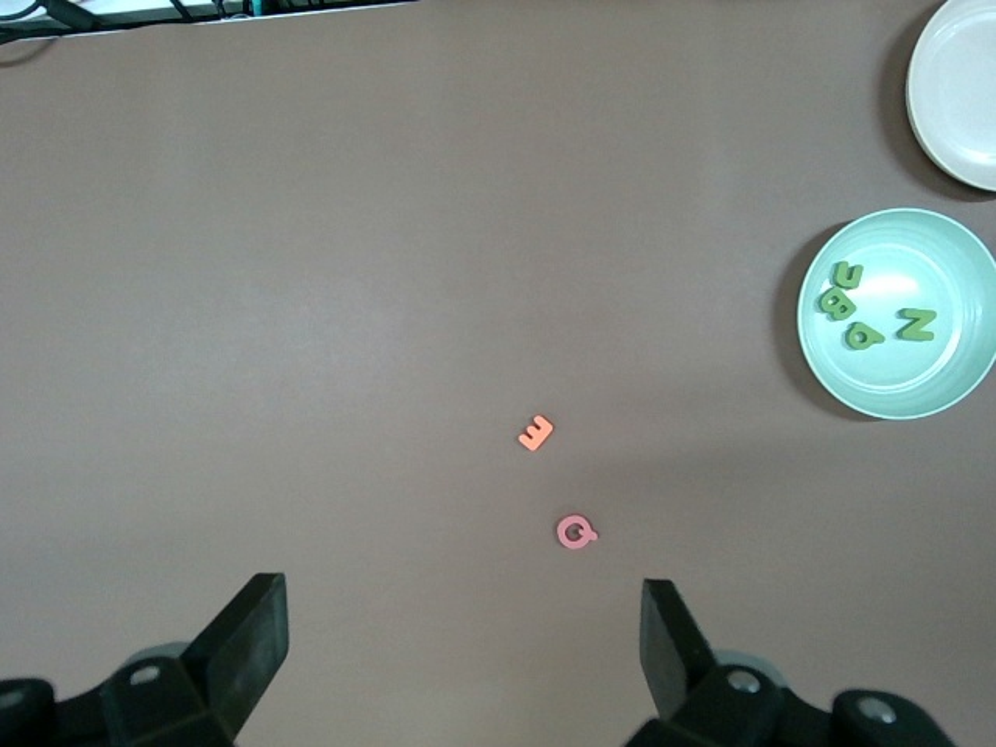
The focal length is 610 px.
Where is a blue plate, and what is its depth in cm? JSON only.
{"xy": [897, 299], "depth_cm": 58.3}
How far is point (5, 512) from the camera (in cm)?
58.9
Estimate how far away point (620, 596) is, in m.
0.598
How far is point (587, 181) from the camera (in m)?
0.581
